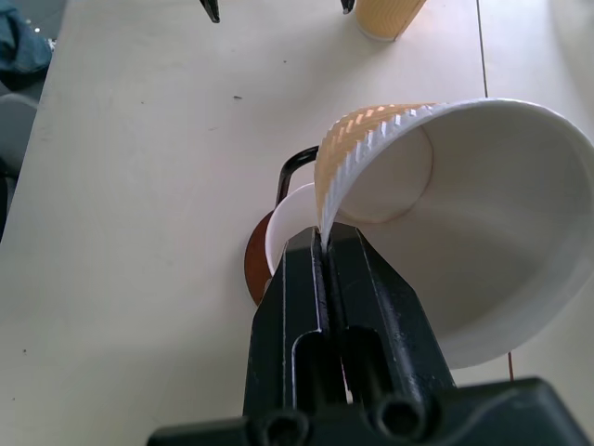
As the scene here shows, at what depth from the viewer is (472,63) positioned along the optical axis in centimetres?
37.7

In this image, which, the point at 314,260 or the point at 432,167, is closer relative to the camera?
the point at 314,260

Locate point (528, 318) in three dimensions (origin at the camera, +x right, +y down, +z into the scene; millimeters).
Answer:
(65, 27, 100)

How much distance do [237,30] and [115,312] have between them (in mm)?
263

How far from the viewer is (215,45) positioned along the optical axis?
1.069ft

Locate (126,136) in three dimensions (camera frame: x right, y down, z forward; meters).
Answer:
(-0.131, -0.068, 0.287)

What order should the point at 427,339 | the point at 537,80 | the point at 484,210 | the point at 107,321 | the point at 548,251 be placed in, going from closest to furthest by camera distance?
the point at 427,339 → the point at 548,251 → the point at 484,210 → the point at 107,321 → the point at 537,80

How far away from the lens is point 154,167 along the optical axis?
0.284 metres

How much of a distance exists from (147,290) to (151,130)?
127 mm

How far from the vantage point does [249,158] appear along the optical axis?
30.0 cm

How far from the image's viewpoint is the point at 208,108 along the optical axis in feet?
1.007

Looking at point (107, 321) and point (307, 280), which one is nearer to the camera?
point (307, 280)

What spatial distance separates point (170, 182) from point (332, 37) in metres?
0.212

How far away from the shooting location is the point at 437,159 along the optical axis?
0.137 m

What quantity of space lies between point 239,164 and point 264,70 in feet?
0.321

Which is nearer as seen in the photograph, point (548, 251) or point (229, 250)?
point (548, 251)

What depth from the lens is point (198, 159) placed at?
29.2 cm

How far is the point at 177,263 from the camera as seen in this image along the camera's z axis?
266 mm

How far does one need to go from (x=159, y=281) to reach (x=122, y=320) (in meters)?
0.035

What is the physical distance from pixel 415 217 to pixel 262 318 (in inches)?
4.34

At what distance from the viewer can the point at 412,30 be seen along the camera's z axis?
0.376 m

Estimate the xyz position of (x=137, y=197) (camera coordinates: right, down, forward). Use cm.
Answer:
(-11.6, -1.9, 27.5)

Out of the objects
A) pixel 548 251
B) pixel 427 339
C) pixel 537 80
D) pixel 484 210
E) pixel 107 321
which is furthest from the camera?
pixel 537 80
